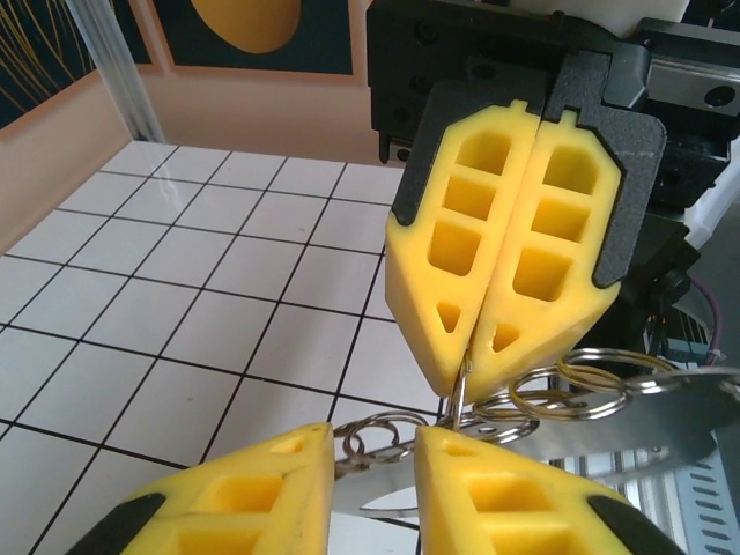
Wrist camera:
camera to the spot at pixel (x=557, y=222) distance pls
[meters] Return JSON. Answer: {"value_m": 0.101}
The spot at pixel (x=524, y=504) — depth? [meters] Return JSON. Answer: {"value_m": 0.072}
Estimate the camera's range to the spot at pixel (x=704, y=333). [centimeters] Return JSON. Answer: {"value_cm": 47.2}
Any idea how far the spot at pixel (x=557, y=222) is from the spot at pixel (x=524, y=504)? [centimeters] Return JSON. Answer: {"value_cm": 5.9}
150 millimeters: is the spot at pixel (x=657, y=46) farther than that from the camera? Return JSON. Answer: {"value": false}
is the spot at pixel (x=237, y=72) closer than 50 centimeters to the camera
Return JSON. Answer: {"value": false}
